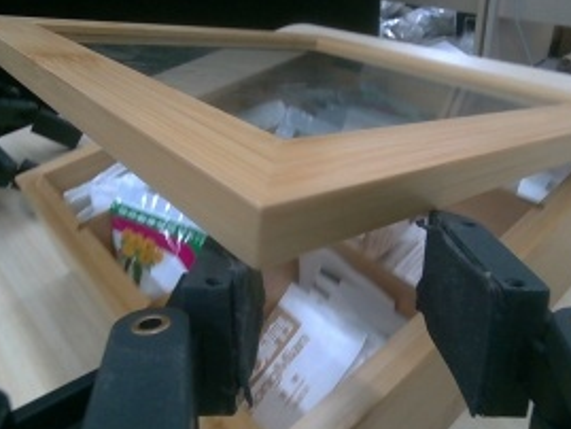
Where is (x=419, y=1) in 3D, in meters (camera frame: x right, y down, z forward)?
(0.512, -0.816, 1.736)

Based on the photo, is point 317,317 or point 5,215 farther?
point 5,215

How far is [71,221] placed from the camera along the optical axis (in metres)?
0.216

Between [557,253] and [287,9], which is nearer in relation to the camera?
[557,253]

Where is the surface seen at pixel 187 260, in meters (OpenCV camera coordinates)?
(-0.043, 0.020, 0.204)

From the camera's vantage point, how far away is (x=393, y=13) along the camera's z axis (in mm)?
2378

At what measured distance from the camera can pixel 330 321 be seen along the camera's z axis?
18.9cm

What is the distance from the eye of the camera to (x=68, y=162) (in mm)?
263

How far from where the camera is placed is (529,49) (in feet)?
5.700

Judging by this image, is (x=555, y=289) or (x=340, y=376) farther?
(x=555, y=289)

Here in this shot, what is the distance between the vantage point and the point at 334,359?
179mm

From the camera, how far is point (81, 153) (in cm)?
27.0

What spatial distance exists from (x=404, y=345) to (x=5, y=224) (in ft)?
1.083

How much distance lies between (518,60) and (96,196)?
187.7cm

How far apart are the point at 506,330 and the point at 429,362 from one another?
7.5cm

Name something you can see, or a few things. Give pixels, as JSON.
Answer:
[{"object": "glass-paned wooden lid", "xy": [298, 185]}]

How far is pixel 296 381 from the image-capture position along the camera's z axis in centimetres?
17.9

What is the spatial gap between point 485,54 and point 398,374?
68.47 inches
